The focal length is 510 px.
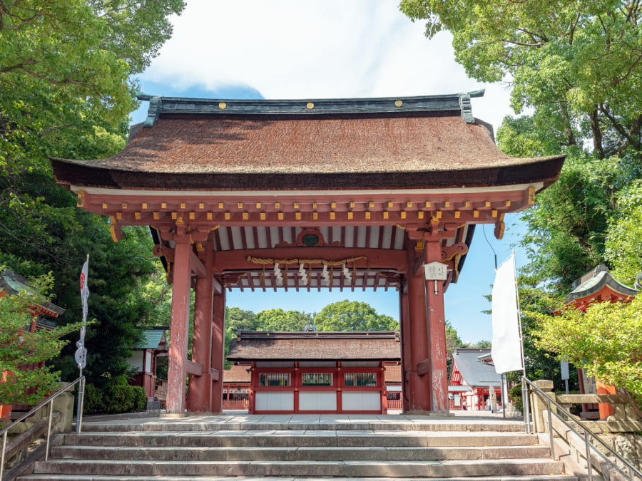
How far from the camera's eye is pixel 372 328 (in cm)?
5800

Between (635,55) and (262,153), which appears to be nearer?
(262,153)

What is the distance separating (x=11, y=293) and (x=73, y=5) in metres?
4.40

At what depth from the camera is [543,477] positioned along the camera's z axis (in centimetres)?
540

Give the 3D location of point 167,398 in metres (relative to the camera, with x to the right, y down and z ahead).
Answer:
(-2.54, 2.63, 8.38)

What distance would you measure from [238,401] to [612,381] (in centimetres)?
2366

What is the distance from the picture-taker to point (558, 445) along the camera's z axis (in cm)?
596

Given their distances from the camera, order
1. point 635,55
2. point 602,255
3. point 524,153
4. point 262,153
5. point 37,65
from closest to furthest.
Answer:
point 37,65 → point 262,153 → point 635,55 → point 602,255 → point 524,153

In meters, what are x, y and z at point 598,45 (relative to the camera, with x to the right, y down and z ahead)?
(7.12, -5.02, 13.21)

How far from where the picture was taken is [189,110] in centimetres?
1293

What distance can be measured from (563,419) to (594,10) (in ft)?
35.1

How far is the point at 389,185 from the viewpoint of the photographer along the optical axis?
843cm

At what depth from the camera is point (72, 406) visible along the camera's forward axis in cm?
672

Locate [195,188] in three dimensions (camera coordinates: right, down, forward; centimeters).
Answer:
(-207, -86, 836)

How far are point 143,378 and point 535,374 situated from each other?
45.7ft

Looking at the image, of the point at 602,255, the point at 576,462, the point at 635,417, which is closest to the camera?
the point at 576,462

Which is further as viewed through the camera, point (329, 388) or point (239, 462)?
point (329, 388)

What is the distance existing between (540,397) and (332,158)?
548 cm

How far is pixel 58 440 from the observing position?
6.17 meters

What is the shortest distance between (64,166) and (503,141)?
57.9 ft

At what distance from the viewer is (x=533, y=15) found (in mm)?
11615

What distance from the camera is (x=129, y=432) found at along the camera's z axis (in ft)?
21.5

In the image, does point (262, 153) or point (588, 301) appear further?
point (262, 153)
